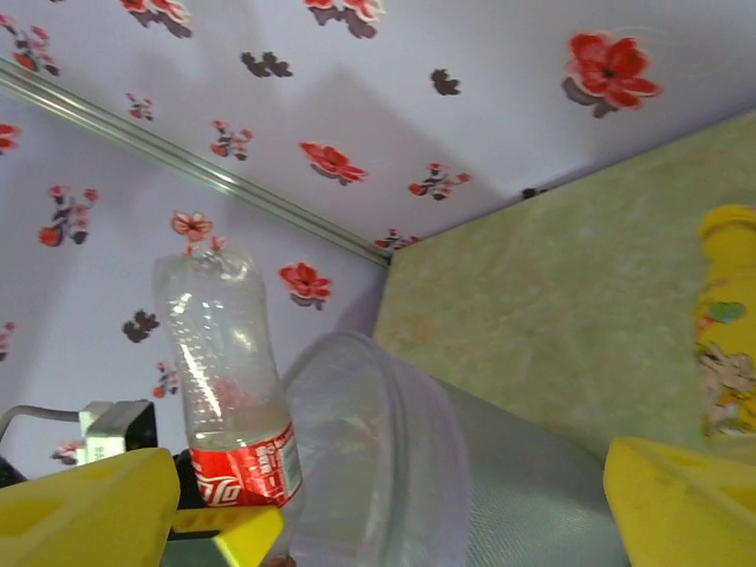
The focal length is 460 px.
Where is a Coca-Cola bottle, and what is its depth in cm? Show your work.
Pixel: (210, 292)
Opposite edges: (186, 419), (284, 399)
Apparent size = sqrt((284 - 186)^2 + (419 - 399)^2) = 100 px
Real size ≈ 5.9 cm
Depth = focal length * real size / apparent size = 460 * 5.9 / 100 = 27.1 cm
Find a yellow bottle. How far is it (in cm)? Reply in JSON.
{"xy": [725, 307], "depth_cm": 33.9}
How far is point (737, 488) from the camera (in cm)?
6.9
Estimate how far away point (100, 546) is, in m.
0.071
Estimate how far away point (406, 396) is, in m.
0.287
